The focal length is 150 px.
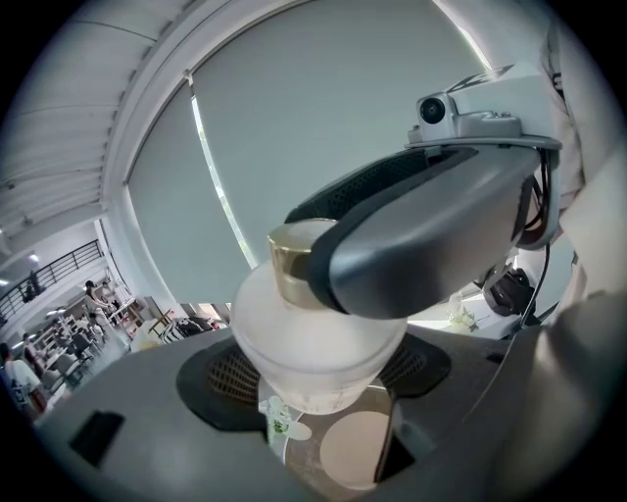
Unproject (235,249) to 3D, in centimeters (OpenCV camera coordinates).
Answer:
(-53.2, 0.2, 92.4)

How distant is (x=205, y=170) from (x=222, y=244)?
0.518 m

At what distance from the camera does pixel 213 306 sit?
1.358 m

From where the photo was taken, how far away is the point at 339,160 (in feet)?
2.054

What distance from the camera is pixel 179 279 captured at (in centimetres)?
130.1

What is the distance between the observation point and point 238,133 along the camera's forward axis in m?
0.654

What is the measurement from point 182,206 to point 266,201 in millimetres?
794

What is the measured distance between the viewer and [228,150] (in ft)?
2.293

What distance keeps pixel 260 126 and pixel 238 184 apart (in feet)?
1.126

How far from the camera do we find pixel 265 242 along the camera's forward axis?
2.847ft

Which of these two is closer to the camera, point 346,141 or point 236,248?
point 346,141

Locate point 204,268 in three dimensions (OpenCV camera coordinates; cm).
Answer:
(-94.9, 16.3, 109.3)

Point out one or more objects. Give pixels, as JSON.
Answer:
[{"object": "gold lid", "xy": [293, 257]}, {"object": "frosted white jar", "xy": [309, 338]}]

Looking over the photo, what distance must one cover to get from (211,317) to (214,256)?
117.2 centimetres

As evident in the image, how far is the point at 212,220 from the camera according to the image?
889mm

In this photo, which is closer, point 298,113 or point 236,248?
point 298,113

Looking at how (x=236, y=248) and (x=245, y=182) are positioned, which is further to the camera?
(x=236, y=248)

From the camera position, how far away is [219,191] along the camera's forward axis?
801mm
